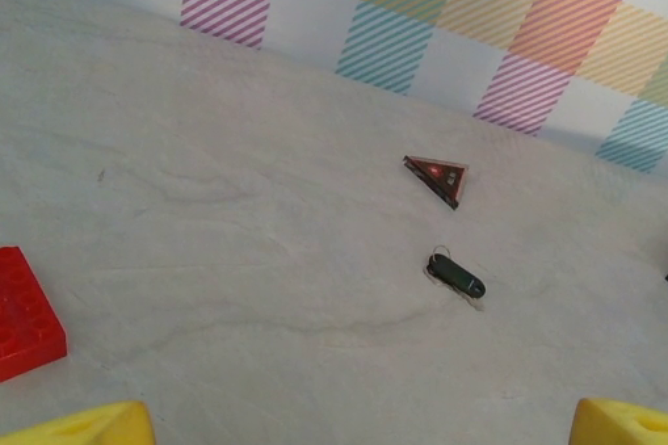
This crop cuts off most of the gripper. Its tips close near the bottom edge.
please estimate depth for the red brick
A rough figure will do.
242 mm
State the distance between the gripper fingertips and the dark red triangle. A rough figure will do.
400 mm
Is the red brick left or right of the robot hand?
Left
